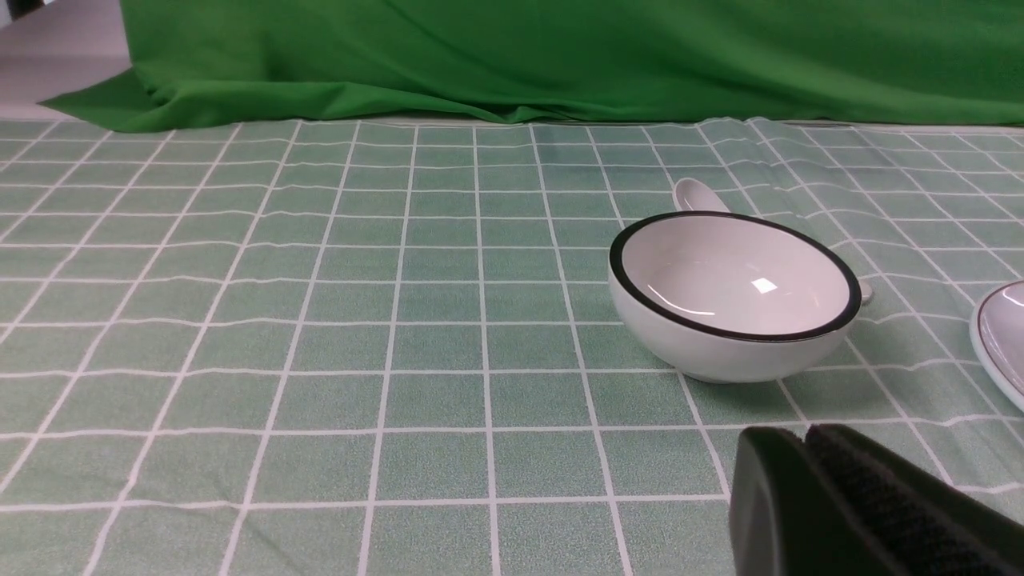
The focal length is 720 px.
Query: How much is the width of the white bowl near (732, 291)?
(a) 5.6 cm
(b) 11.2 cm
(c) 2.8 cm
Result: b
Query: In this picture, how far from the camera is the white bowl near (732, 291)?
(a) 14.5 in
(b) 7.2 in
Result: a
